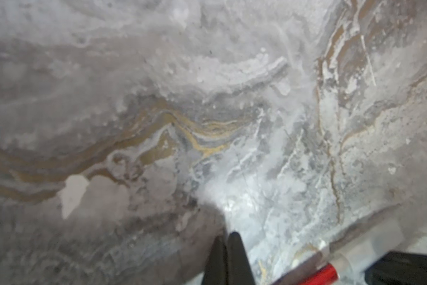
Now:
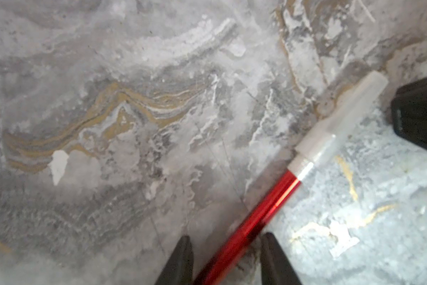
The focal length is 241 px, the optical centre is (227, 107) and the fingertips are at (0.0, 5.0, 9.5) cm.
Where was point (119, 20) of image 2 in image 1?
[178, 30]
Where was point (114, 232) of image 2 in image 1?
[134, 268]
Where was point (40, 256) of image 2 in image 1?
out of view
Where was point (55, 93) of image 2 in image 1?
[81, 102]
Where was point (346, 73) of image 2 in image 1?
[352, 123]
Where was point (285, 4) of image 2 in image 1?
[325, 56]
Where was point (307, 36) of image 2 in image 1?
[334, 88]
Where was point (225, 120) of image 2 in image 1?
[262, 154]
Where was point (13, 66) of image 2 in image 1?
[19, 54]
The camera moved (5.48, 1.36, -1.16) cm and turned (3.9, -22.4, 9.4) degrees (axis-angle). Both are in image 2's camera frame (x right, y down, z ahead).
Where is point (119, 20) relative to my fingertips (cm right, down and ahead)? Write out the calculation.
In image 1: (178, 30)
Lens distortion: small
With the camera's turn undone = (178, 30) rotated by (-3.9, 22.4, -9.4) degrees = (263, 50)
Parallax in x = 263 − 119 = 144 px
Pixels from centre = 263 − 227 = 36 px
Depth = (focal length × move right − pixels from centre × move ahead) / parallax = (241 × 5.48 − 36 × (-1.16)) / 144 = (1320.68 − (-41.76)) / 144 = 1362.44 / 144 = 9.5 cm
Right of the camera ≈ -4.2 cm
Down from the camera ≈ -3.2 cm
From the fingertips = (right, down, depth) − fingertips = (-4.2, -3.2, 9.5) − (0.0, 5.0, 9.5) = (-4.2, -8.2, 0.0) cm
Would the fingertips close on that exact spot? no
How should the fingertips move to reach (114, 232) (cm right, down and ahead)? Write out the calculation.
In image 1: (134, 268)
Lens distortion: small
With the camera's turn undone = (134, 268) rotated by (-3.9, 22.4, -9.4) degrees = (258, 290)
Parallax in x = 258 − 114 = 144 px
Pixels from centre = 258 − 227 = 31 px
Depth = (focal length × move right − pixels from centre × move ahead) / parallax = (241 × 5.48 − 31 × (-1.16)) / 144 = (1320.68 − (-35.96)) / 144 = 1356.64 / 144 = 9.4 cm
Right of the camera ≈ -4.4 cm
Down from the camera ≈ 4.6 cm
From the fingertips = (right, down, depth) − fingertips = (-4.4, 4.6, 9.4) − (0.0, 5.0, 9.5) = (-4.4, -0.4, -0.1) cm
Would the fingertips close on that exact spot? maybe
